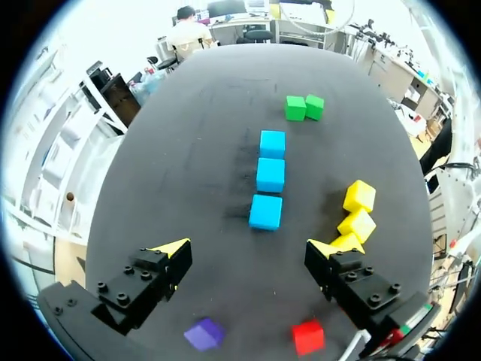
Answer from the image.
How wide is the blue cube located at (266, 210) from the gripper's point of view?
Maybe 3.1 cm.
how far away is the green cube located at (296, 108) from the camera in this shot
The camera is 22.2 cm from the green cube located at (296, 108).
